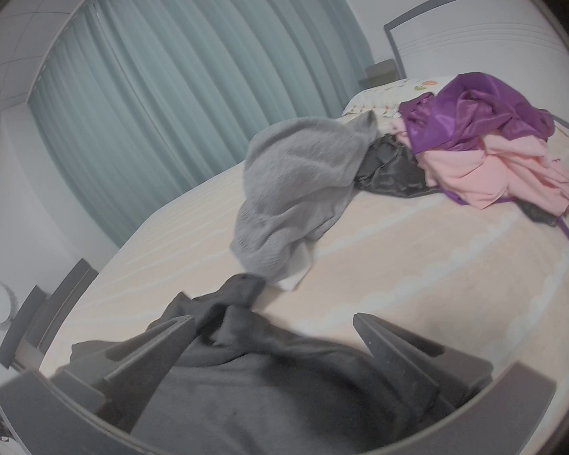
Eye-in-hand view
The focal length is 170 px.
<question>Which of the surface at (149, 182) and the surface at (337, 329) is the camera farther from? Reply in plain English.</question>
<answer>That would be the surface at (149, 182).</answer>
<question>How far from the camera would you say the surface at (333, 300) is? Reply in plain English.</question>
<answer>13.7 cm or so.</answer>
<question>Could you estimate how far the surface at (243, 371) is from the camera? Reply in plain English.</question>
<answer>The camera is 9.9 cm from the surface at (243, 371).</answer>
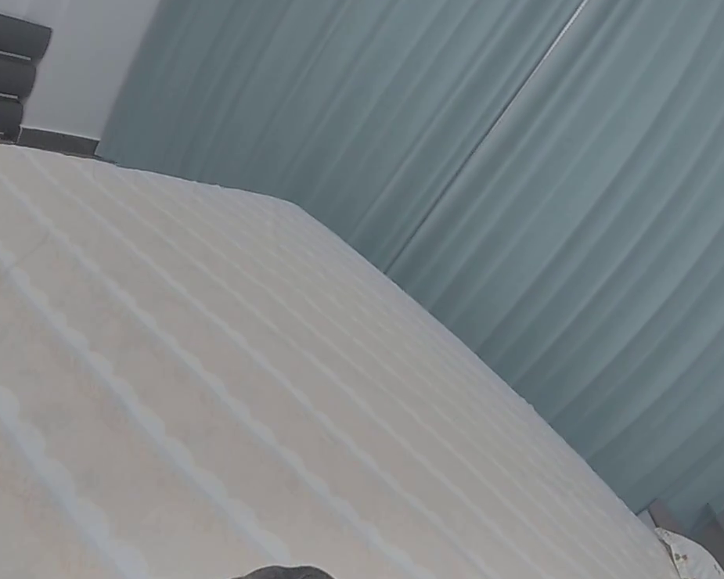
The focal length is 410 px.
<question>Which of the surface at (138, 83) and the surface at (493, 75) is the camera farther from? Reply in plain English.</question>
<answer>That would be the surface at (138, 83).</answer>
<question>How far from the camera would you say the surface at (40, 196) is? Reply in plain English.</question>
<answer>38.4 cm or so.</answer>
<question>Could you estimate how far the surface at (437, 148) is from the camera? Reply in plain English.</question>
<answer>The camera is 141.7 cm from the surface at (437, 148).</answer>
